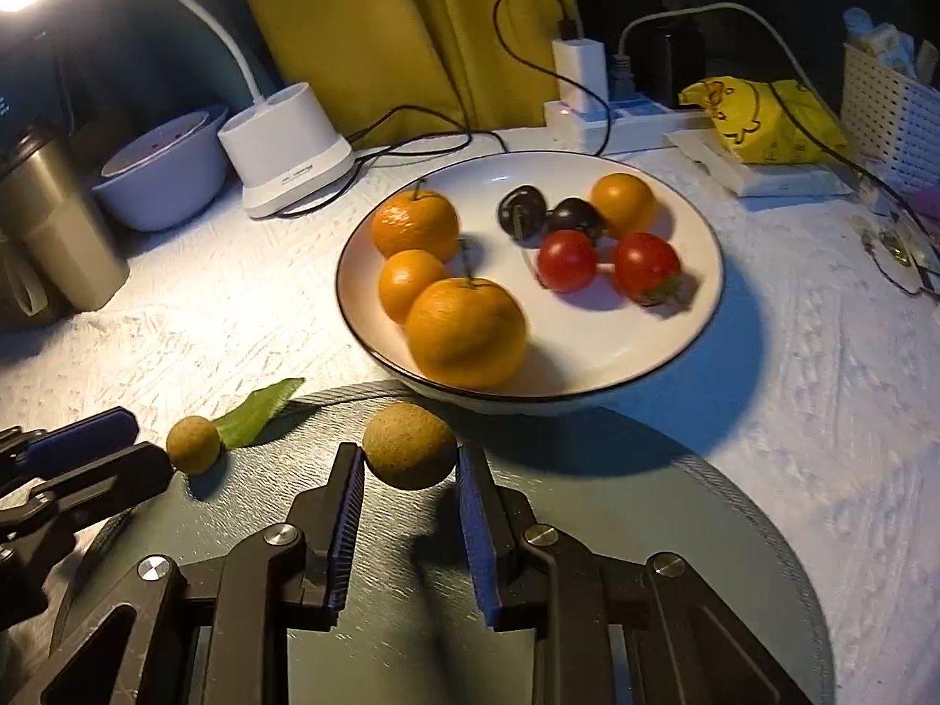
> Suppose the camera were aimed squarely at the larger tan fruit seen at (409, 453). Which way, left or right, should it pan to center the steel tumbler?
Left
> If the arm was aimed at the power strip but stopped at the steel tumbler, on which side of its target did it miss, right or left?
Left
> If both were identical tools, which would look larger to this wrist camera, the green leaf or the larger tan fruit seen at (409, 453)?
The larger tan fruit
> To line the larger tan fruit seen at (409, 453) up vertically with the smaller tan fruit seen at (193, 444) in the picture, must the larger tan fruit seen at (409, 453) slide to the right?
No
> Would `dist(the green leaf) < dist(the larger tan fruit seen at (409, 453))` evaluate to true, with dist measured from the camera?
No
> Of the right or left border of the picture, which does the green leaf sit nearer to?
Left
